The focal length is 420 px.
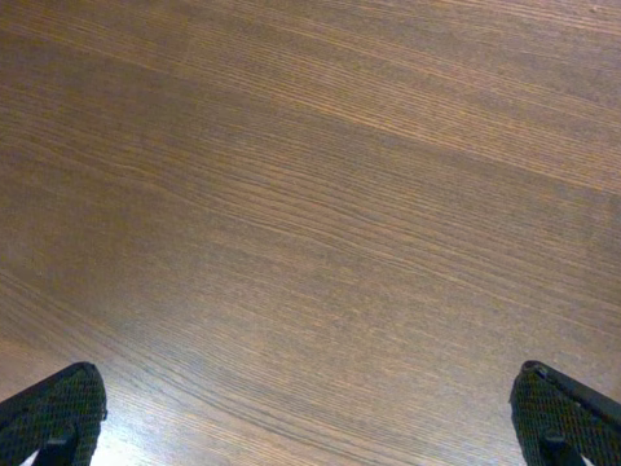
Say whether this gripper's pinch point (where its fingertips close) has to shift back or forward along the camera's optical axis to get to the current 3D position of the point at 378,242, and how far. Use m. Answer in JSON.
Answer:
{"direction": "forward", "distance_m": 0.255}

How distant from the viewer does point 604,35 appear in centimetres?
33.1

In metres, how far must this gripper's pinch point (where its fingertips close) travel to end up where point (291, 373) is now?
0.274

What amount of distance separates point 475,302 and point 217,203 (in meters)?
0.232

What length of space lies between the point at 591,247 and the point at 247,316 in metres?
0.285

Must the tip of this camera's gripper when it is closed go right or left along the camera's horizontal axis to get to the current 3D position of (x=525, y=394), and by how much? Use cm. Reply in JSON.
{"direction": "right", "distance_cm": 4.7}

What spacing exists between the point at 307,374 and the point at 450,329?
0.408 ft

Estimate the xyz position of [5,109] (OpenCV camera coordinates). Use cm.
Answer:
(-29.5, -12.0, 40.5)

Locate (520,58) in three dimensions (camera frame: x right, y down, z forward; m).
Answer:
(0.172, -0.142, 0.340)

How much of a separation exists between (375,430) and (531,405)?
0.938ft

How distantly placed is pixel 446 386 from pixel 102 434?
306mm

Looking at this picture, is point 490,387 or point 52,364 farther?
point 52,364

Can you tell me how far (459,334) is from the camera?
0.338 m

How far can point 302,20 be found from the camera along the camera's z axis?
0.367 metres

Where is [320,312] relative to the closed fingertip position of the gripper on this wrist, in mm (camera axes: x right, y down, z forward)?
(8, 33, 259)

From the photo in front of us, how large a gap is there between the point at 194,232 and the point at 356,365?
0.181 meters

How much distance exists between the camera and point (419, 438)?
0.339 m

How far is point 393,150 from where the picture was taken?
35.1cm

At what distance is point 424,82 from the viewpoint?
35.0 cm

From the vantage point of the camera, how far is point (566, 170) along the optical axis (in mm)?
332

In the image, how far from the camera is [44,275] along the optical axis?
39.2 cm

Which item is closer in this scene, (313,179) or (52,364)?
(313,179)

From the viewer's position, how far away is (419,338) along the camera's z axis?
13.47 inches

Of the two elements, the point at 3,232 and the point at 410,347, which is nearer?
the point at 410,347

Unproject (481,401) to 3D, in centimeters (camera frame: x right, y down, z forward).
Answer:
(13.8, 13.5, 33.3)
